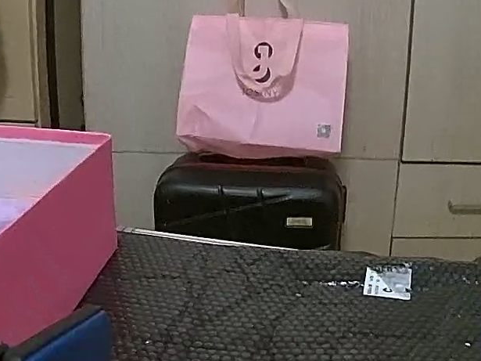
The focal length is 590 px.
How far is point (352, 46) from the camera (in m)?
1.19
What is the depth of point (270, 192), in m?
1.06
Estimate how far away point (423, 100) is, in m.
1.24
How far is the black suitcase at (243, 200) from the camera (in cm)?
110.0
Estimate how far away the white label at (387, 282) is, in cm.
53.0
